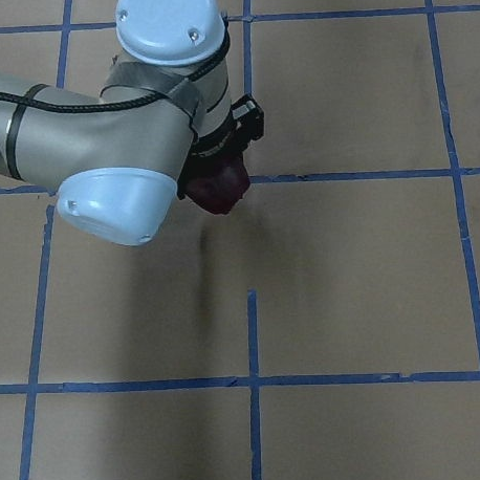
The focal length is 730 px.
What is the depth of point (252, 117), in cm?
74.0
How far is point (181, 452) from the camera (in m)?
0.76
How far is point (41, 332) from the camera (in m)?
0.82
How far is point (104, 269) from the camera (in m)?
0.85
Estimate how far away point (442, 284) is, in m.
0.82
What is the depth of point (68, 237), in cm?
86.8
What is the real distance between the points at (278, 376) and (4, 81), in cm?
43.2
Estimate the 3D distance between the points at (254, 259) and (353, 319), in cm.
13.0
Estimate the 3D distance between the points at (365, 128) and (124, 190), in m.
0.48
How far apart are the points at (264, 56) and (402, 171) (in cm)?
23.6
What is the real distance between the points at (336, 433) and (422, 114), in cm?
39.7
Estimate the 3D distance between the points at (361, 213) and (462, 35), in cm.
28.6
